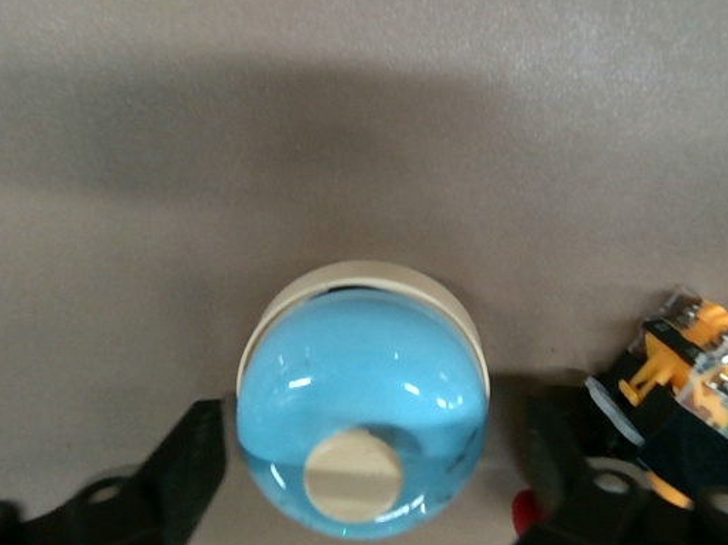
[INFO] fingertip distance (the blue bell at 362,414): 2.5 inches
